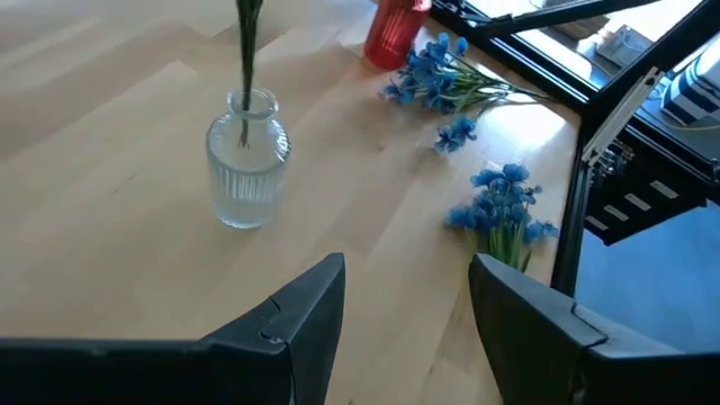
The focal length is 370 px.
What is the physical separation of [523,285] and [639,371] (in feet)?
0.12

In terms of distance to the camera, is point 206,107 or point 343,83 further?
point 343,83

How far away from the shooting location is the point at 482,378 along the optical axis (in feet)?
1.09

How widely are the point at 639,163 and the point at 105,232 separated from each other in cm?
72.1

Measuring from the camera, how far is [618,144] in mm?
580

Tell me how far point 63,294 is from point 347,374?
214 mm

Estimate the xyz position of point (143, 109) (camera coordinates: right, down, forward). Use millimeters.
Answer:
(-206, -90, 338)

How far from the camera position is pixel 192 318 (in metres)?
0.27

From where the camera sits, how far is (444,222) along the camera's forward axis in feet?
1.33

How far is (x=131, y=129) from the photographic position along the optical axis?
1.064 ft

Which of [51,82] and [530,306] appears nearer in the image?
[530,306]

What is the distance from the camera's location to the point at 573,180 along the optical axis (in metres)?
0.52

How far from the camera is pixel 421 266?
0.37m

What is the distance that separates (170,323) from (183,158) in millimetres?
147

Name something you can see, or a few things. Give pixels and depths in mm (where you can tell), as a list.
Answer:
- stem (244, 56)
- red vase (393, 33): 457 mm
- ribbed clear glass vase (244, 163)

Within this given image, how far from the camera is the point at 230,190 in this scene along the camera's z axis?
0.845 ft

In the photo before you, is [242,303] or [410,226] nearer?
[242,303]

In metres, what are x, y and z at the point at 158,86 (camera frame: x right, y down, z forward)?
(-0.202, -0.118, 0.355)
